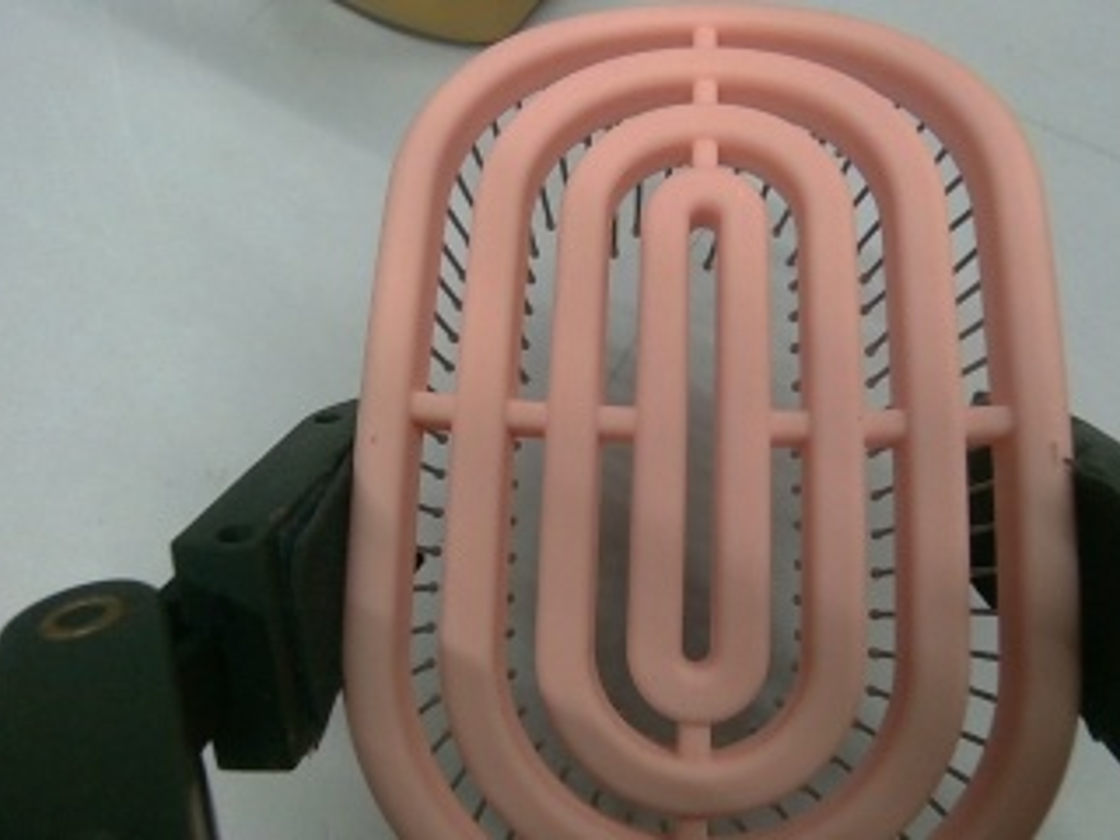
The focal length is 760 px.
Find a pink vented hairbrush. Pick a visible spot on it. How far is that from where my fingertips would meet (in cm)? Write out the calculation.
Where the fingertips would meet: at (678, 464), depth: about 11.2 cm
Pink vented hairbrush: at (750, 439), depth: about 7.3 cm
Ahead = object depth - fingertip depth = 7.3 - 11.2 = -3.9 cm
Right of the fingertips: about 0.4 cm
Down from the fingertips: about -0.5 cm
Distance = sqrt(ahead^2 + right^2 + down^2) = sqrt((-3.9)^2 + 0.4^2 + (-0.5)^2) = 4.0 cm
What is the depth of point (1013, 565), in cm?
7.0
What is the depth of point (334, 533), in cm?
7.1
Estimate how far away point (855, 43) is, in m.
0.084
